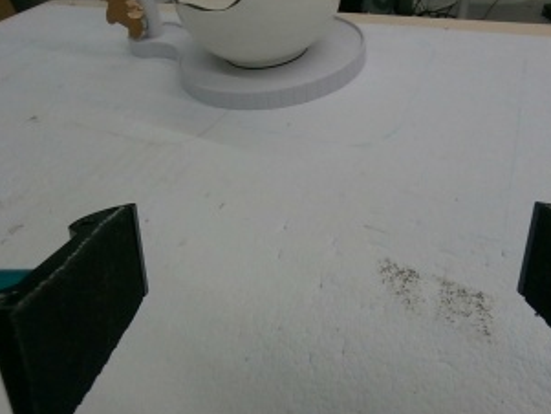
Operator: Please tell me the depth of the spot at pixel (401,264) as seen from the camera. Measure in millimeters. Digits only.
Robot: 188
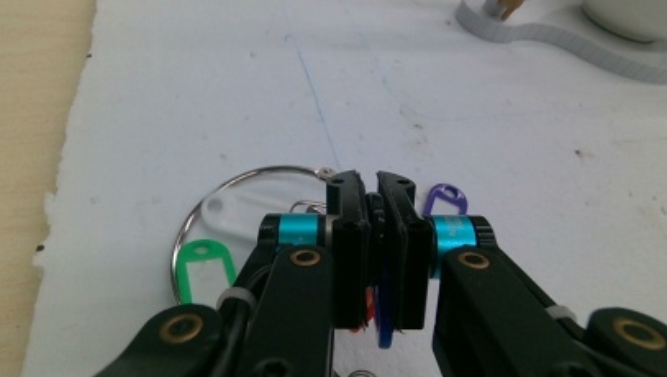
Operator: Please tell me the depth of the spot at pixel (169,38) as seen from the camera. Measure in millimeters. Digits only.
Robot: 238
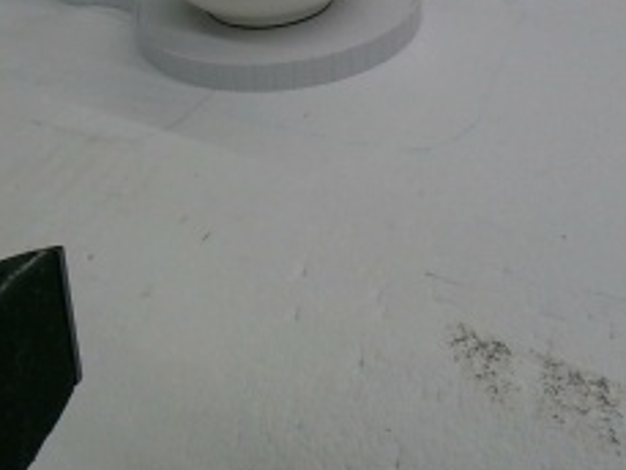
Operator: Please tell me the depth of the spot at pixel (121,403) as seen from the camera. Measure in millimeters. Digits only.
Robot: 177
